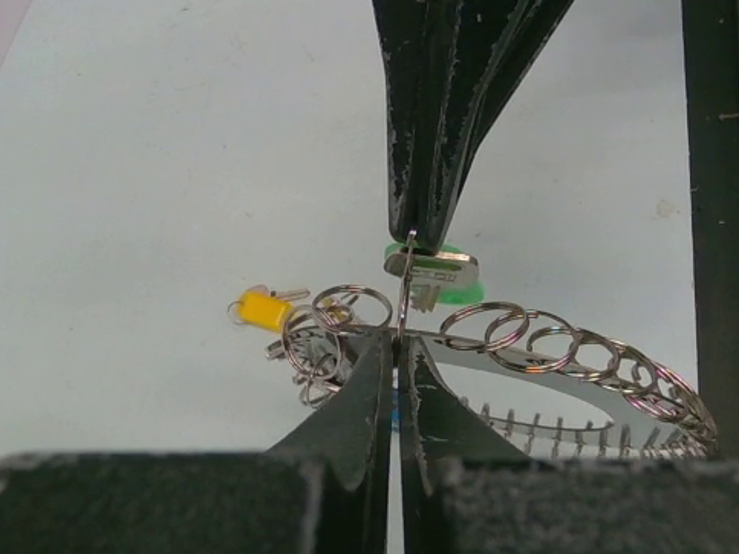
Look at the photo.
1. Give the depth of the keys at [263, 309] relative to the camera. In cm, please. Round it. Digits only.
44
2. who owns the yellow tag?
can't tell from the photo
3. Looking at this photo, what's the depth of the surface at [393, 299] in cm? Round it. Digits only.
42
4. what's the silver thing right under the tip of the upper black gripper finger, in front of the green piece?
a metal key
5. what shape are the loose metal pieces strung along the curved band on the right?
They're round, open loops like split rings.
